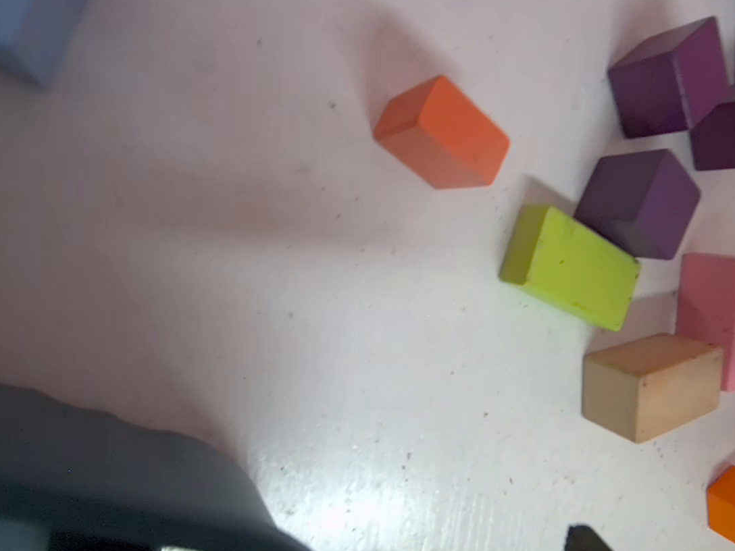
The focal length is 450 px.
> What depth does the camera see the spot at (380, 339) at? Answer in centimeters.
15.4 cm
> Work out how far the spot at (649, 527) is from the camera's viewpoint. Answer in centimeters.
23.2 cm
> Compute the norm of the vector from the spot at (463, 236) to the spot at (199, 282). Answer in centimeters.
8.8 cm
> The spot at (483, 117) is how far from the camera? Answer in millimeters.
125 mm
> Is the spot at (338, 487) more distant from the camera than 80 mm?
yes
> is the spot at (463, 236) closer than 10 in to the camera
yes
